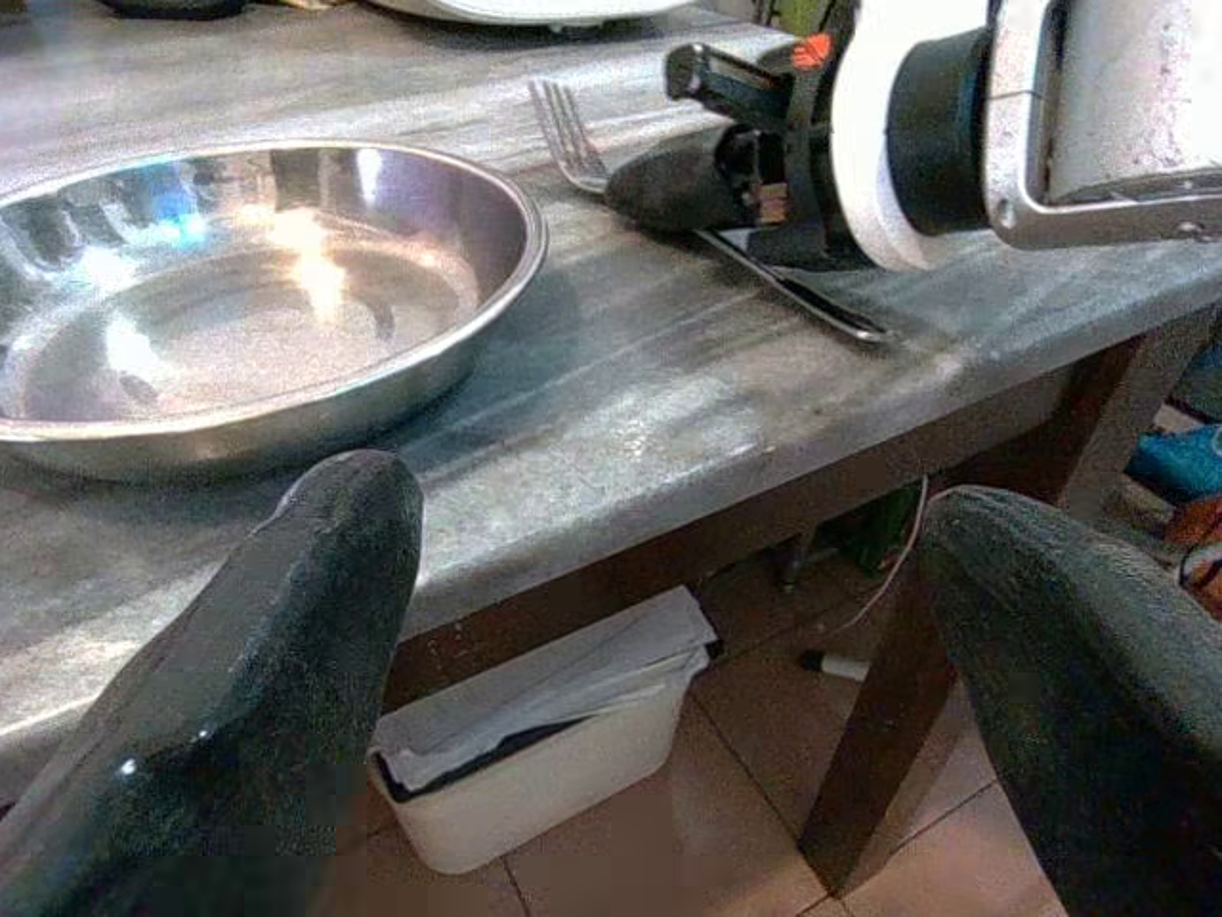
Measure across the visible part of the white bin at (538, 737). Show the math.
True size ≈ 30.2 cm
Opposite edges: (392, 811), (707, 653)
Apparent size = sqrt((707 - 392)^2 + (811 - 653)^2) = 352 px
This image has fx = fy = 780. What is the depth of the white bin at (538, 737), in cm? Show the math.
Distance from the camera = focal length * true size / apparent size = 780 * 30.2 / 352 = 66.9 cm
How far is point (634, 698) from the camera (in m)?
0.719
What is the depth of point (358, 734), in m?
0.080
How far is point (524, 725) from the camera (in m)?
0.658
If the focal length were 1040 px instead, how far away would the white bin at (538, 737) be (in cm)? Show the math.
Distance from the camera = focal length * true size / apparent size = 1040 * 30.2 / 352 = 89.2 cm
